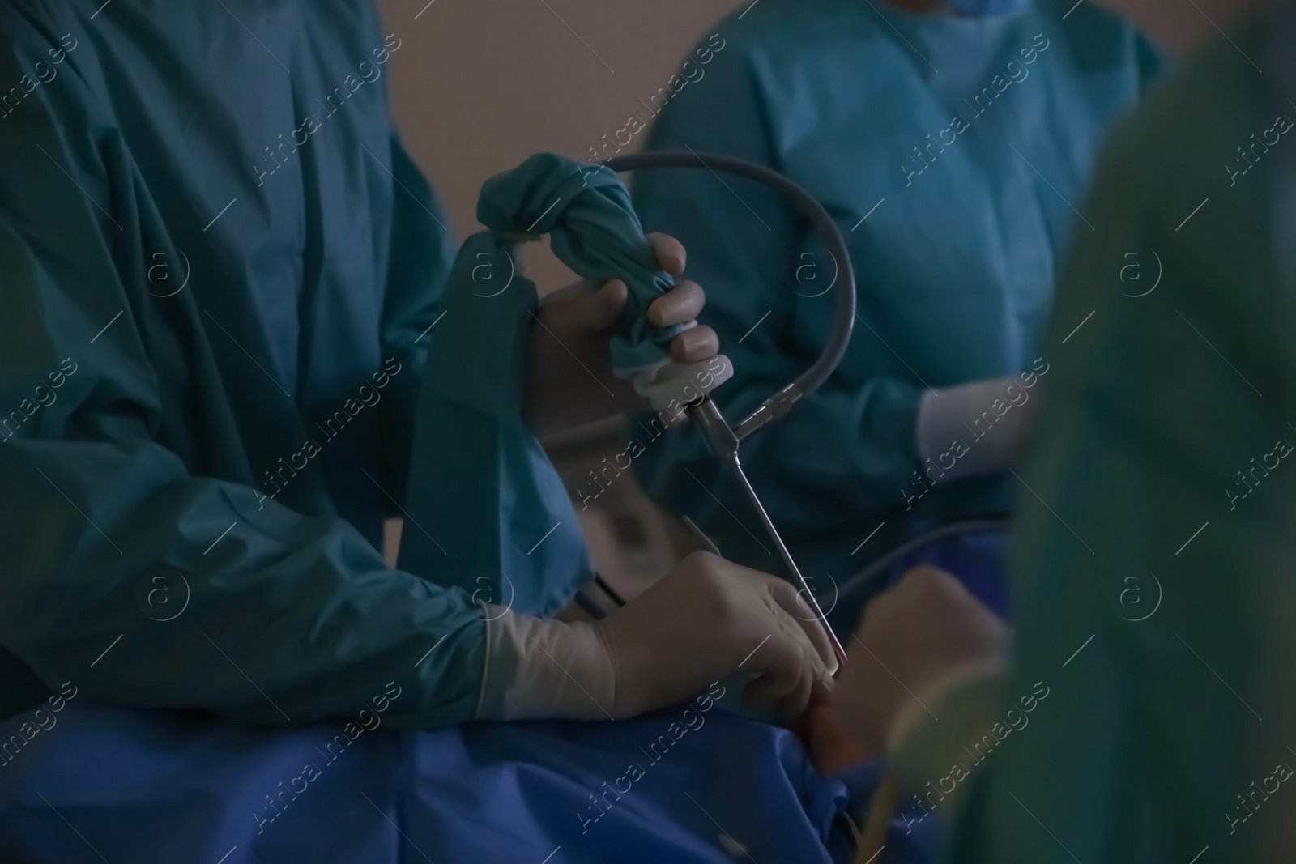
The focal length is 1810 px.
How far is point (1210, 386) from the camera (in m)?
0.61
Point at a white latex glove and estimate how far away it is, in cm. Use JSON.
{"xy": [661, 650], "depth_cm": 97.7}
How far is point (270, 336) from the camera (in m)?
1.06
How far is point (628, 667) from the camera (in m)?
0.97
